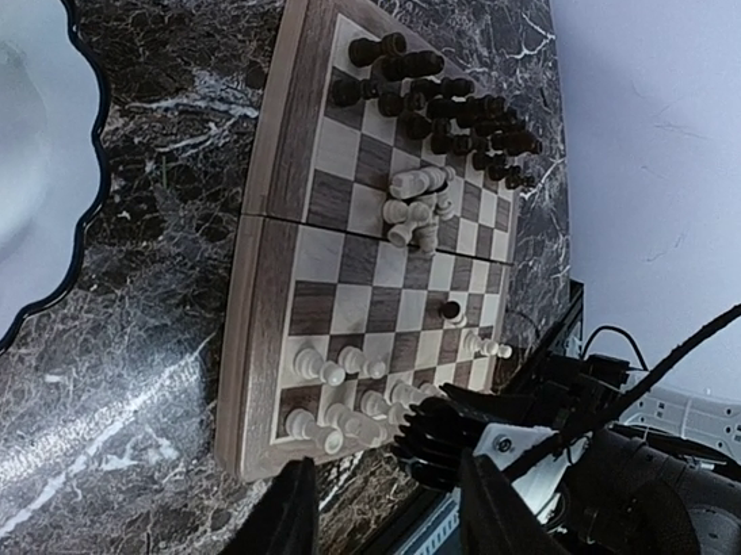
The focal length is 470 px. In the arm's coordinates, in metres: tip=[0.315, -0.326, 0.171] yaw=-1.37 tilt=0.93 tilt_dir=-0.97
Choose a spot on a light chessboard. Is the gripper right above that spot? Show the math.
Light chessboard: pixel (319, 280)
Spot straight below the gripper: (124, 332)
Offset right in the picture ≈ 0.101 m
Offset up in the picture ≈ 0.012 m
Picture right, in the arm's axes = (cos(yaw), sin(yaw)) = (cos(-1.37), sin(-1.37)) = (0.199, -0.980)
Picture up, in the arm's axes = (-sin(yaw), cos(yaw)) = (0.980, 0.199)
Move = offset right · picture right + offset up · picture up = 0.101 · (0.199, -0.980) + 0.012 · (0.980, 0.199) = (0.032, -0.097) m
Target = tip + move = (0.315, -0.326) + (0.032, -0.097) = (0.347, -0.423) m
Distance to move = √(0.032² + (-0.097)²) = 0.102 m
Lined up (within 0.02 m)? 0.102 ≥ 0.02, so no
